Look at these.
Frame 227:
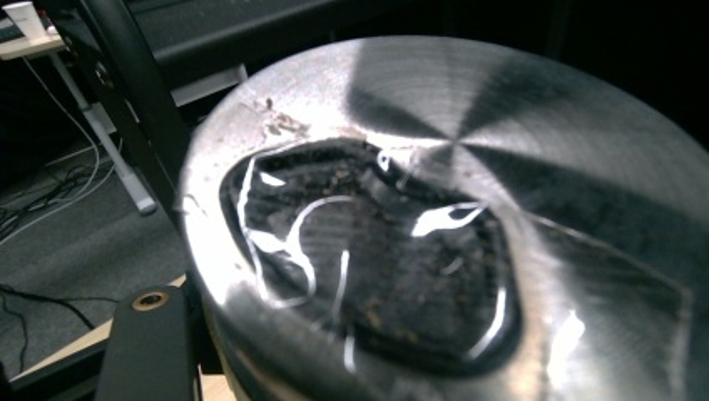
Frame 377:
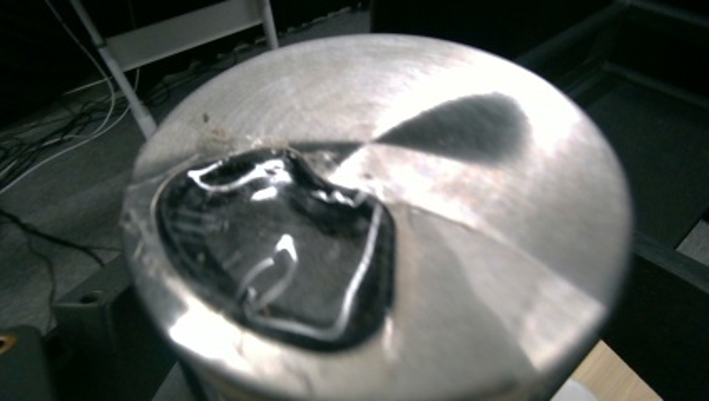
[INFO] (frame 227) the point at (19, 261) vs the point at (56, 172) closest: the point at (19, 261)
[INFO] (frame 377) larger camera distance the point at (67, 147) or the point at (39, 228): the point at (67, 147)
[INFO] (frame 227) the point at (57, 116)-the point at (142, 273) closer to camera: the point at (142, 273)
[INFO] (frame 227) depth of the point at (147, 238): 1.63 metres
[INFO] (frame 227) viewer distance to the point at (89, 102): 1.81 metres
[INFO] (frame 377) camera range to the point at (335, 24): 2.61 metres
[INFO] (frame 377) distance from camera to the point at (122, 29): 1.80 metres
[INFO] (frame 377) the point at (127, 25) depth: 1.81 metres
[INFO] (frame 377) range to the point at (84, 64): 1.91 metres
